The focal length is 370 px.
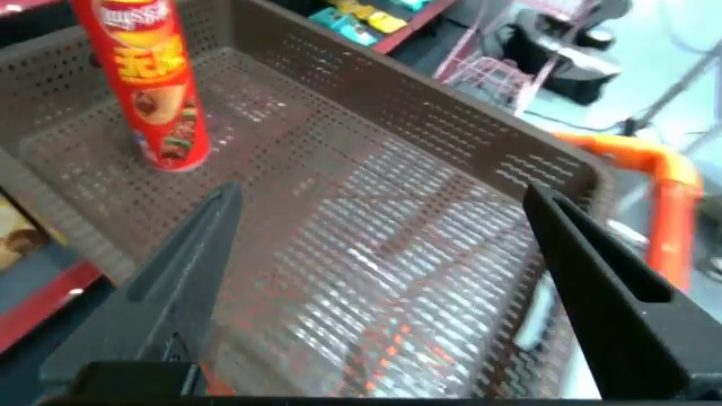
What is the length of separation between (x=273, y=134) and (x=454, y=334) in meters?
0.286

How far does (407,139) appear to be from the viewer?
17.47 inches

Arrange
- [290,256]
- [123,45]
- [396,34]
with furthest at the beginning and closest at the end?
1. [396,34]
2. [290,256]
3. [123,45]

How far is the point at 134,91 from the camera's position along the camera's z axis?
0.304 m

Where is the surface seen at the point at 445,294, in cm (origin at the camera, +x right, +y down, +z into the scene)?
(7.9, 8.2, 33.4)

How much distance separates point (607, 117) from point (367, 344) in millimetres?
1782

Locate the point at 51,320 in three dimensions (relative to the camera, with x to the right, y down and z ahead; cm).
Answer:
(-50.7, 19.3, 61.0)

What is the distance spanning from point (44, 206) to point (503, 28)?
1.915 metres

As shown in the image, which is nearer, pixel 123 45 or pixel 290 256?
pixel 123 45

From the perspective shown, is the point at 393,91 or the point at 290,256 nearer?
the point at 290,256

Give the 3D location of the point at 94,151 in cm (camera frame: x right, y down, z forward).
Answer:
(-27.2, -5.5, 38.0)

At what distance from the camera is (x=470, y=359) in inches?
11.87

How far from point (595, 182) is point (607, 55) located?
1703 millimetres

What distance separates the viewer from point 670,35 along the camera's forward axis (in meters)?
2.166

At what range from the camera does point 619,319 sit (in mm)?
79

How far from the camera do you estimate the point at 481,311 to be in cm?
32.8

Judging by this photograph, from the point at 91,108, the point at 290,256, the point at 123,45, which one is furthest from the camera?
the point at 91,108

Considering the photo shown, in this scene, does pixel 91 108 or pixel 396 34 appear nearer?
pixel 91 108

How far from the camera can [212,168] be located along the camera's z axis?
38.8 centimetres

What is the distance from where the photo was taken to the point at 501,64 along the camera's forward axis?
164.6cm

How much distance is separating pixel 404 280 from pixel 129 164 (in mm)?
300

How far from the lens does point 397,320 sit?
1.034 feet

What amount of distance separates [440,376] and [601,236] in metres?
0.233
